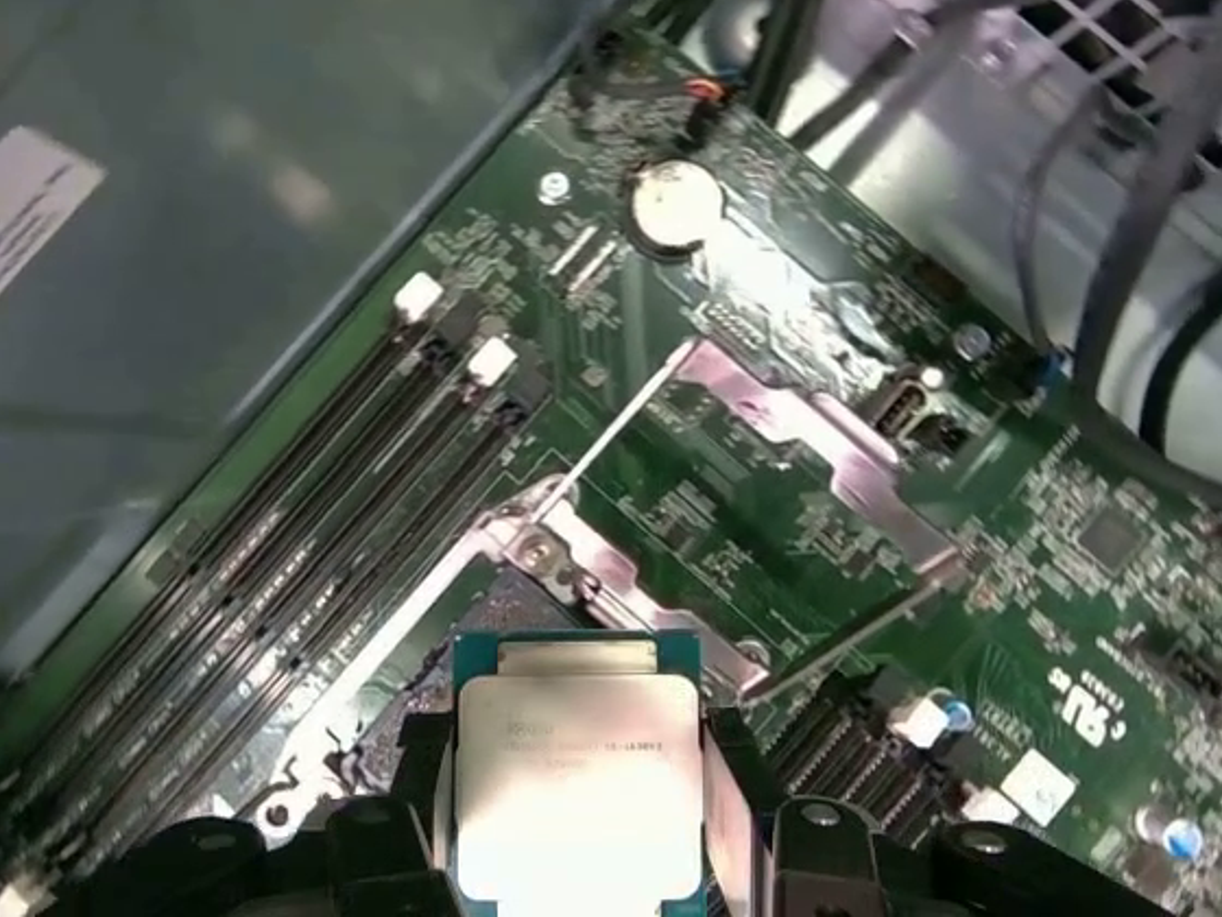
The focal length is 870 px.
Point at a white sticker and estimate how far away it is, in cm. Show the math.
Pixel: (1039, 787)
Edge pixels: (1015, 768), (1061, 808)
Span in pixels = sqrt((1061 - 1015)^2 + (808 - 768)^2) = 61 px
True span: about 1.3 cm
Depth = focal length * true span / span in pixels = 870 * 1.3 / 61 = 18.5 cm
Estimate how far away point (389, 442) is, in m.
0.192
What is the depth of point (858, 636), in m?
0.190
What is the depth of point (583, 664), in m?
0.157
